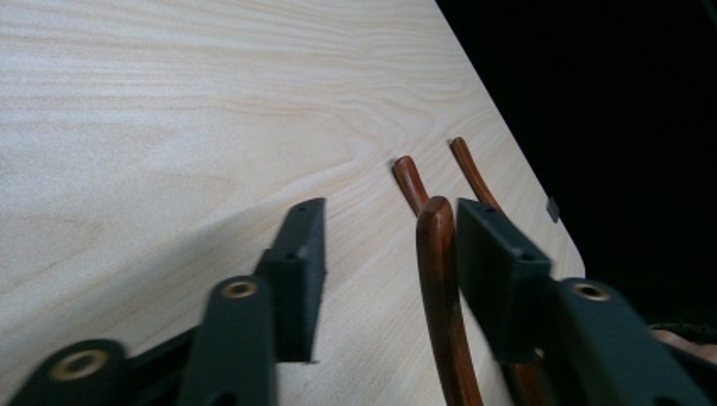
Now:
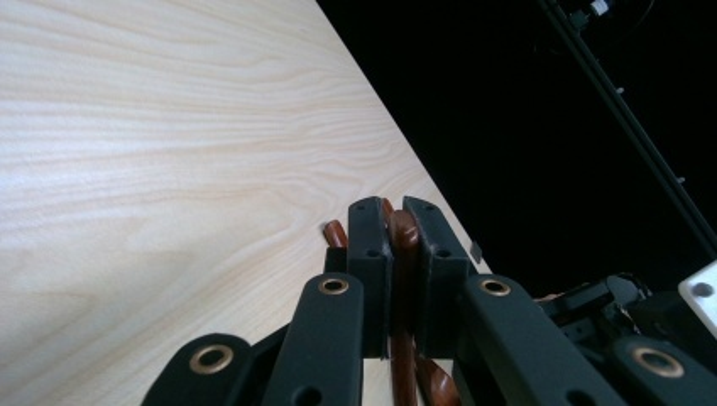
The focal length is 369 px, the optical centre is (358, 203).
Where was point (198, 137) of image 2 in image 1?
[243, 38]
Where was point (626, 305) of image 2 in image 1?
out of view
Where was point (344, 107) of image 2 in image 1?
[412, 30]
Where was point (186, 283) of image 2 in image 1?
[226, 217]
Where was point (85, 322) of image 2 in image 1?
[85, 259]
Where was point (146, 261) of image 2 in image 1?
[172, 184]
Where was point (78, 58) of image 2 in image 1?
out of view
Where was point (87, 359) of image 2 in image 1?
[86, 311]
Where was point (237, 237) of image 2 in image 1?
[291, 166]
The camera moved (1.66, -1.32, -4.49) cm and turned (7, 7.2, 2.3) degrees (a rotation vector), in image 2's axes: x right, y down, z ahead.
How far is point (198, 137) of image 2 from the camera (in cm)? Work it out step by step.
Match in image 1: (243, 38)
Lens distortion: small
Corrected for the turn = (243, 38) rotated by (-7, -7.2, -2.3) degrees = (191, 89)
Disparity in y = 89 - 137 = -48 px
Pixels from centre = 89 - 203 = -114 px
Depth = (focal length * move down - pixels from centre * move ahead) / disparity = (369 * (-1.32) - (-114) * (-4.49)) / (-48) = (-487.08 - 511.86) / (-48) = -998.94 / (-48) = 20.8 cm
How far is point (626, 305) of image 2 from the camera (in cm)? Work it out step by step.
Match in image 1: out of view, so can't triangulate
Estimated depth ≈ 22.3 cm
